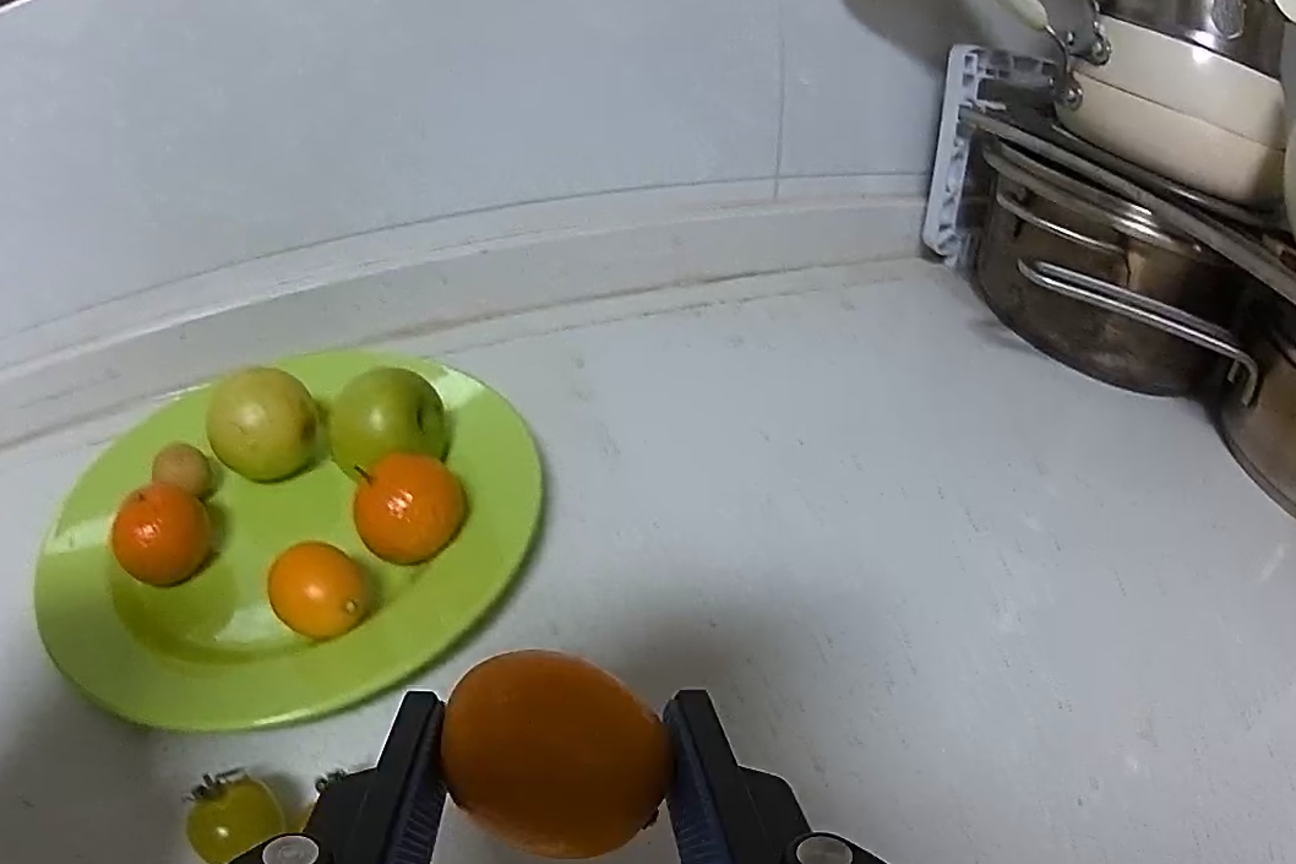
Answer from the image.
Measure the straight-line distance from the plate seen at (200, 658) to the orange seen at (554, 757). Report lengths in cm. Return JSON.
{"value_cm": 19.3}
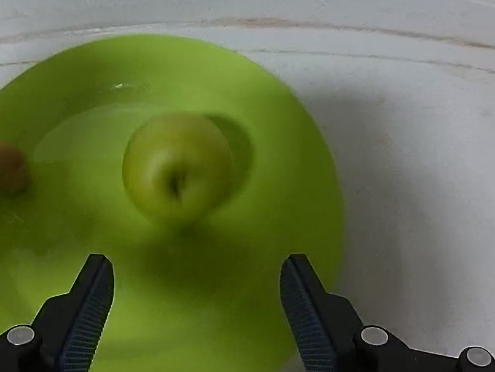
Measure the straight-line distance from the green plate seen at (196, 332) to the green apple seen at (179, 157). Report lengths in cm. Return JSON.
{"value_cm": 7.6}
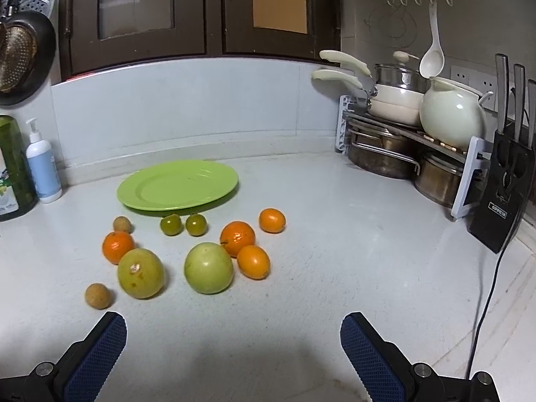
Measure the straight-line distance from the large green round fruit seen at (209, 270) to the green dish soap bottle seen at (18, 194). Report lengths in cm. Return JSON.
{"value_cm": 46.8}
